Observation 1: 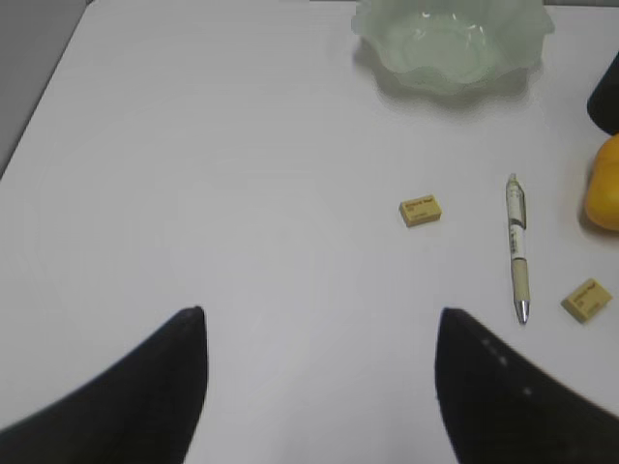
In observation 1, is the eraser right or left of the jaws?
right

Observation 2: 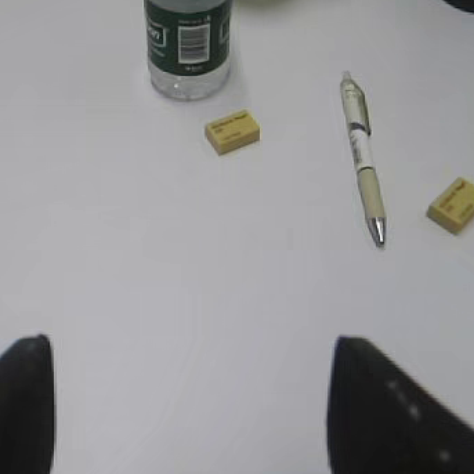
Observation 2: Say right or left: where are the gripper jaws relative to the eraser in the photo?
left

